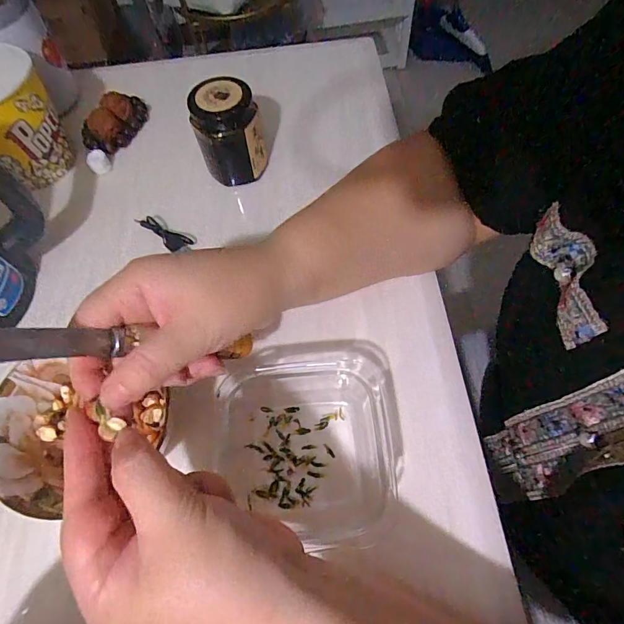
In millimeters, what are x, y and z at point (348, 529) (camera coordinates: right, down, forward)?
(25, 150, 286)

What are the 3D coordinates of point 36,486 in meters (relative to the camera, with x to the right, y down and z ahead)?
(-0.181, 0.115, 0.274)

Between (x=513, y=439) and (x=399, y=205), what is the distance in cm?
24.6

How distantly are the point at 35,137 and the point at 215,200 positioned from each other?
18.7 cm

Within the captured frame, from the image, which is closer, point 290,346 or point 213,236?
point 290,346

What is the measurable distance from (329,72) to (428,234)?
0.32 metres

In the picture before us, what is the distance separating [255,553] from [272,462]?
12.7cm

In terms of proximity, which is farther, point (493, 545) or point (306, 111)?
point (306, 111)

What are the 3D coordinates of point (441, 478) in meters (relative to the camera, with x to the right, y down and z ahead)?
(0.096, 0.123, 0.307)

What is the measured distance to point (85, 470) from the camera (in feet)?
0.65

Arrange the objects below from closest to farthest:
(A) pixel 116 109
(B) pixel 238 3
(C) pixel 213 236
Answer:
(C) pixel 213 236 → (A) pixel 116 109 → (B) pixel 238 3

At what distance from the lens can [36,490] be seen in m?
0.27

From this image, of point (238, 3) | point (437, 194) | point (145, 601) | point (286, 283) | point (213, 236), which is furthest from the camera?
point (238, 3)

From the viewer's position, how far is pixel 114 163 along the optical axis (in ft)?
1.55

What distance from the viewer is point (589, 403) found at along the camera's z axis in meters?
0.30

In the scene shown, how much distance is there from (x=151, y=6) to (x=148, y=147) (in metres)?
1.53

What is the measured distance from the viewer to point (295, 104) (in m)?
0.49

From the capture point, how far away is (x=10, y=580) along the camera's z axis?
29.8cm

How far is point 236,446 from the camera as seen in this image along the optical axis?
1.029 ft

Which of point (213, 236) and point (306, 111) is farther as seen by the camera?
point (306, 111)

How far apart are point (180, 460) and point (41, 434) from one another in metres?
0.10

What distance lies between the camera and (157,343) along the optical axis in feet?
0.70

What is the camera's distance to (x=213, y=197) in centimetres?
44.6
